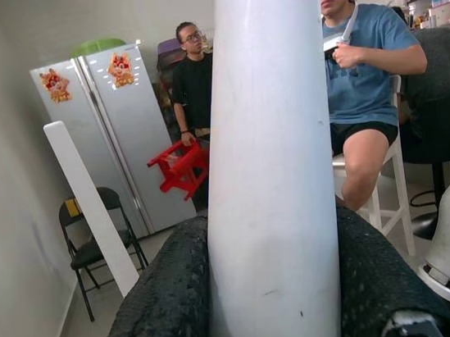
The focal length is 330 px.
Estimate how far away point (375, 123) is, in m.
1.059
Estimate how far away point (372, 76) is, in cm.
103.8
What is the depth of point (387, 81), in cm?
104.2
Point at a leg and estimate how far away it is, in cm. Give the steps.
Position in the image: (366, 147)
Endpoints: (346, 163), (378, 174)
Apparent size = sqrt((378 - 346)^2 + (174 - 163)^2) = 34 px
Actual size ≈ 10.2 cm
Depth = focal length * actual size / apparent size = 330 * 10.2 / 34 = 99.0 cm
